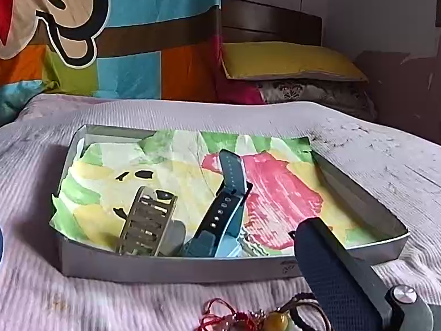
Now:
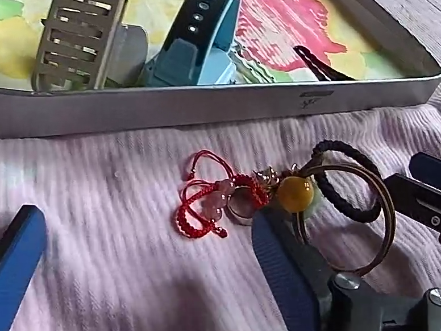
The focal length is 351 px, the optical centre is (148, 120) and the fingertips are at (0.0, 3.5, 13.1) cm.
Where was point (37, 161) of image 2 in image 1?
[114, 294]
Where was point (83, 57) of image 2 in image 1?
[147, 238]
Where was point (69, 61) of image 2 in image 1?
[140, 240]
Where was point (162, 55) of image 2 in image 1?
[194, 240]
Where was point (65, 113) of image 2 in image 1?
[134, 268]
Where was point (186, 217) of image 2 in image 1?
out of view
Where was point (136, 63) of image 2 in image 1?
[177, 244]
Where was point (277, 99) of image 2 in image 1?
[268, 267]
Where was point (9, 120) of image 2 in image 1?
[100, 268]
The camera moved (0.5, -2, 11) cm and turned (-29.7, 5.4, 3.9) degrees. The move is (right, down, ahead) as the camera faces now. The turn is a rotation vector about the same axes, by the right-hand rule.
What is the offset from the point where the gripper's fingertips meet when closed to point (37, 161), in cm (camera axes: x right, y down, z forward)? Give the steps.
In image 1: (114, 294)
Lens distortion: too large to triangulate
Depth by eye: about 14.7 cm
Right of the camera: about -4.8 cm
Down from the camera: about 1.8 cm
Offset = (right, down, depth) - fingertips = (-4.8, 1.8, 14.7) - (0.0, 3.5, 13.1) = (-4.8, -1.7, 1.6) cm
Would closing now pinch that exact spot? no
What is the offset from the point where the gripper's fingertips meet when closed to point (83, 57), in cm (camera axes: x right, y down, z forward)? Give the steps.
In image 1: (147, 238)
Lens distortion: too large to triangulate
Depth by eye: about 14.3 cm
Right of the camera = (x - centre x) * depth / focal length = (83 - 148) * 14.3 / 351 = -2.6 cm
Down from the camera = (y - centre y) * depth / focal length = (57 - 120) * 14.3 / 351 = -2.6 cm
Offset = (right, down, depth) - fingertips = (-2.6, -2.6, 14.3) - (0.0, 3.5, 13.1) = (-2.6, -6.1, 1.2) cm
Would closing now pinch that exact spot? no
